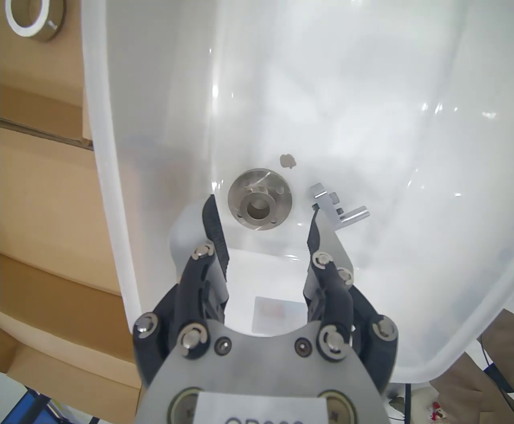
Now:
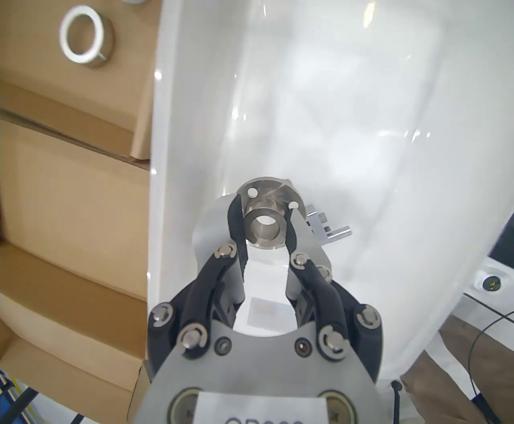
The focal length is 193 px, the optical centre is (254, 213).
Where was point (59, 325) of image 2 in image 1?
[50, 335]
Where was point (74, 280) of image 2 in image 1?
[63, 285]
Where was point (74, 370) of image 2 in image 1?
[82, 372]
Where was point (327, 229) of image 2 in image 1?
[339, 211]
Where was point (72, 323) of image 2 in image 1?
[65, 333]
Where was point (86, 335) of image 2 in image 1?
[80, 345]
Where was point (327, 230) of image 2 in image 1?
[340, 212]
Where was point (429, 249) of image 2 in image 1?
[458, 225]
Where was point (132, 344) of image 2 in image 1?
[130, 351]
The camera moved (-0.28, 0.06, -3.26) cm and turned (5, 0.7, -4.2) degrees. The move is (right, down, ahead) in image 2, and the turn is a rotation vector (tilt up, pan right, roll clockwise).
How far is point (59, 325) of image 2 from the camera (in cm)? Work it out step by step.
In image 1: (50, 335)
Lens distortion: too large to triangulate
Depth ≈ 19.9 cm
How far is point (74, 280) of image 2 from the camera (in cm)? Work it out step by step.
In image 1: (63, 285)
Lens distortion: too large to triangulate
Depth ≈ 24.4 cm
